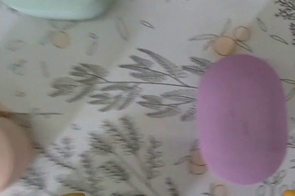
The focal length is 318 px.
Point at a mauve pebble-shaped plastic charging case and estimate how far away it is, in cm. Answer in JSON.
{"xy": [242, 119], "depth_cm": 14.0}
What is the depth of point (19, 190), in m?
0.17
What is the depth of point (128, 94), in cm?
17.0
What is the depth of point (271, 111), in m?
0.14
